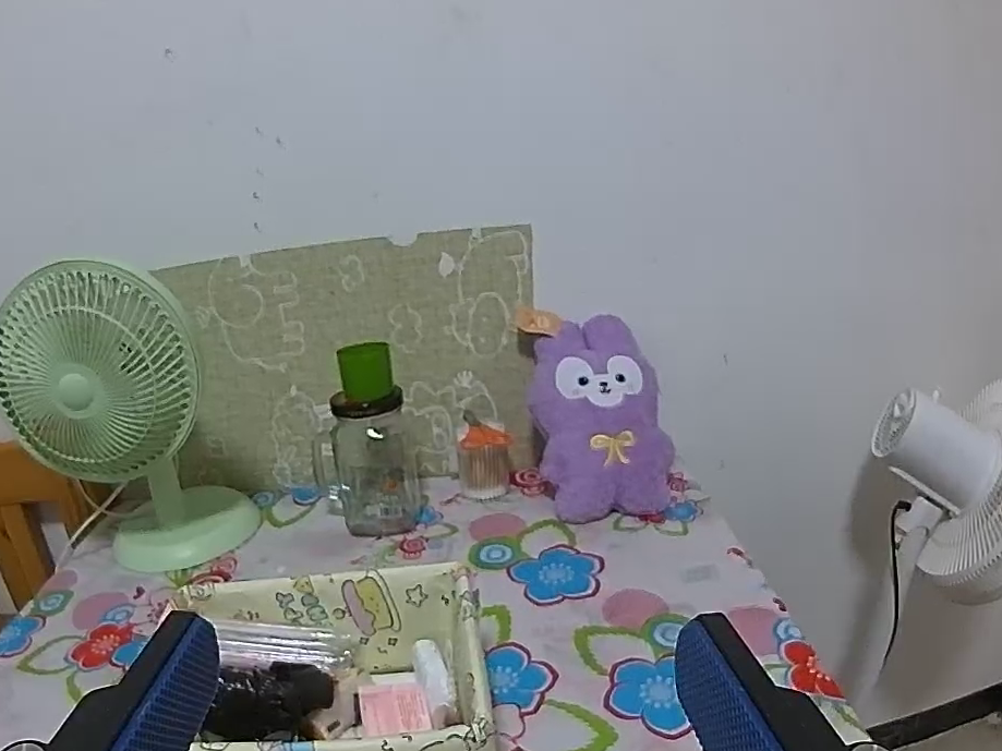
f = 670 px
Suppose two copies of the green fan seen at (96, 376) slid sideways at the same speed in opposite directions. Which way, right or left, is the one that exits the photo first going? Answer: left
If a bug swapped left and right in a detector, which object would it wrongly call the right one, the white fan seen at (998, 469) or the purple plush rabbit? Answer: the purple plush rabbit
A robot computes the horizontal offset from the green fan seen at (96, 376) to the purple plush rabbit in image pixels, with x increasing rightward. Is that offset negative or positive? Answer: positive
